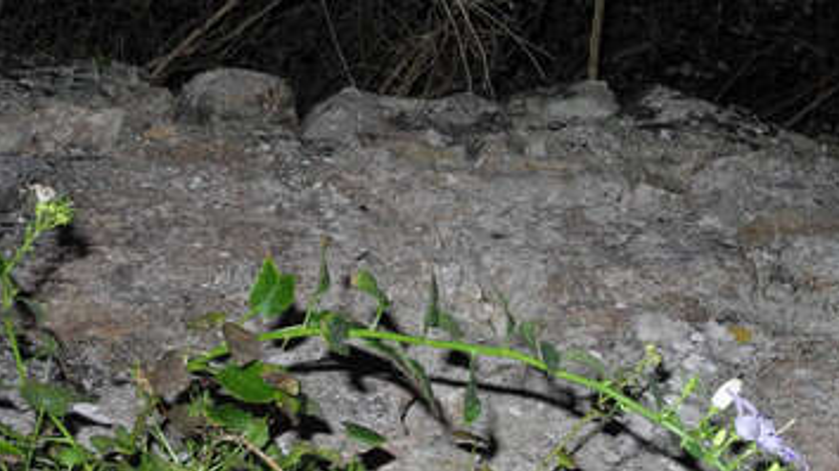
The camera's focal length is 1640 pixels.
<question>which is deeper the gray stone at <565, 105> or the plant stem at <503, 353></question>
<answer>the gray stone</answer>
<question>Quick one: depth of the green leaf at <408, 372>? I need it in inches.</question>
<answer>23.1 inches</answer>
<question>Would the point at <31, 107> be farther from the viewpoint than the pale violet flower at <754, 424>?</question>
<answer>yes</answer>
